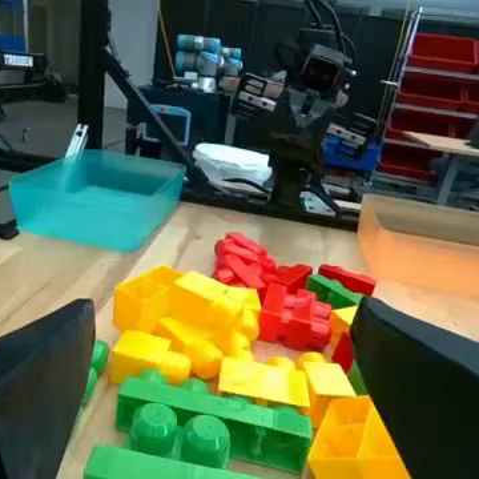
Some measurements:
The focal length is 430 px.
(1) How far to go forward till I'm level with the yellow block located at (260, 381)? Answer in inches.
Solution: Looks like 6.1 in.
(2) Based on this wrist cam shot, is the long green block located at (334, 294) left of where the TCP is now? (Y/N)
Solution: N.
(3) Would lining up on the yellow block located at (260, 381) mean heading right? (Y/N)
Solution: Y.
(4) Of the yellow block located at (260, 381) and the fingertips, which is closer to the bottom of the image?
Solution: The yellow block located at (260, 381) is nearer the bottom of the image than the fingertips.
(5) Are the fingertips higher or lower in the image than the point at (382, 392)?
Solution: In the image, the fingertips appear higher than the point at (382, 392).
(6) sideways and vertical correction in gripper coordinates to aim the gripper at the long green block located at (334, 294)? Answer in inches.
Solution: Shift 5.7 in to the right and 5.9 in down.
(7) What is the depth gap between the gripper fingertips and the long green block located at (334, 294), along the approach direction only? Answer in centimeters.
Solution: Close to 30.1 cm.
